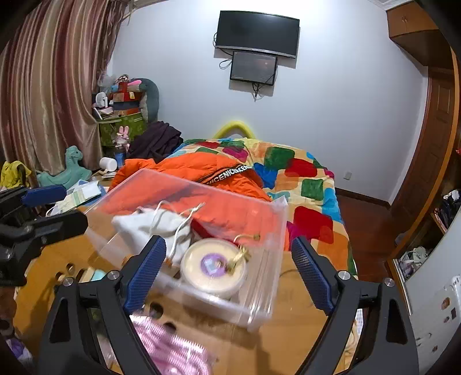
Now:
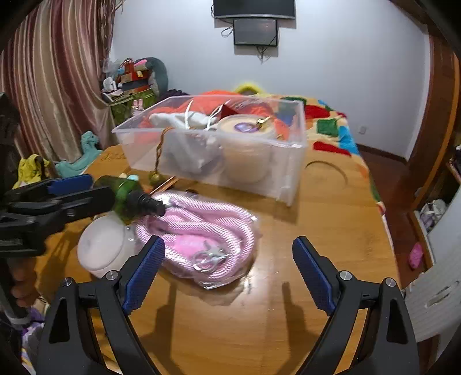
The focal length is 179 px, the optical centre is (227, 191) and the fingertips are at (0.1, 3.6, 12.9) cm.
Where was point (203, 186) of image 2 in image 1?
[168, 301]
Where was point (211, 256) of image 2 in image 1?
out of view
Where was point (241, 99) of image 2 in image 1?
[218, 201]
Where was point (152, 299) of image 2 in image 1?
out of view
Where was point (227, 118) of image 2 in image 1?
[195, 244]
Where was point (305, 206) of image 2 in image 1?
[266, 330]
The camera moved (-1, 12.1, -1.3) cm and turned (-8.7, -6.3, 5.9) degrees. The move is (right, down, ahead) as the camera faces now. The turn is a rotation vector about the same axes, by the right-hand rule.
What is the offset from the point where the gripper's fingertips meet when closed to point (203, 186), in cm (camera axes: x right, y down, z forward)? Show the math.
Same point in image 1: (168, 301)
Lens distortion: too large to triangulate
Depth ~ 22.5 cm
Right of the camera = (x - centre x) * depth / focal length = (203 - 227) * 22.5 / 179 = -3.0 cm
Down from the camera = (y - centre y) * depth / focal length = (186 - 191) * 22.5 / 179 = -0.6 cm
Offset = (right, down, depth) - fingertips = (-3.0, -0.6, 22.5) - (0.1, 3.6, 12.9) = (-3.1, -4.2, 9.6) cm
Between the fingers? no
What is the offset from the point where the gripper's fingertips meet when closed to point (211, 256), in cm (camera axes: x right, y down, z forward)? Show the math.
Same point in image 1: out of view, so can't triangulate
Depth ~ 12.9 cm
Right of the camera ~ -1.2 cm
Down from the camera ~ 4.9 cm
Offset = (right, down, depth) - fingertips = (-1.2, 4.9, 12.9) - (0.1, 3.6, 12.9) = (-1.3, 1.3, 0.0) cm
Between the fingers? maybe
